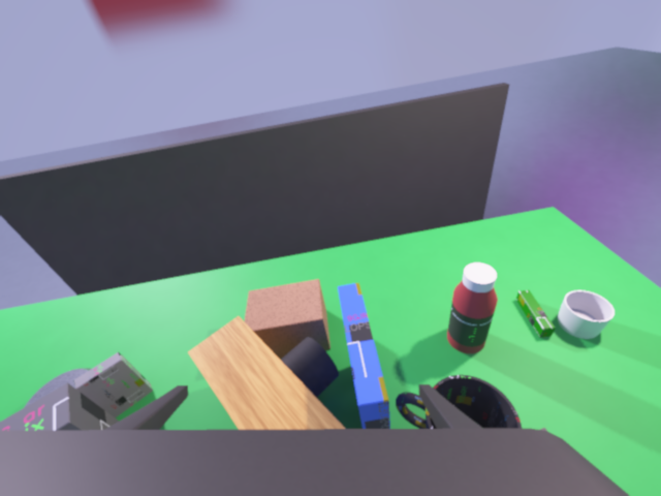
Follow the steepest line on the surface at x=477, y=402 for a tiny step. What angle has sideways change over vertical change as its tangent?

Around 4°

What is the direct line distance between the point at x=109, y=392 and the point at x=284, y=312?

Around 0.214 m

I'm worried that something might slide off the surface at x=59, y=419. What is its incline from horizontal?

Around 0°

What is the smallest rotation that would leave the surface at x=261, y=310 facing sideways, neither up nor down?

Around 90°

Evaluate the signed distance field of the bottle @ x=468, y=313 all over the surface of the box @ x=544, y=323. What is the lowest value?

Around 0.061 m

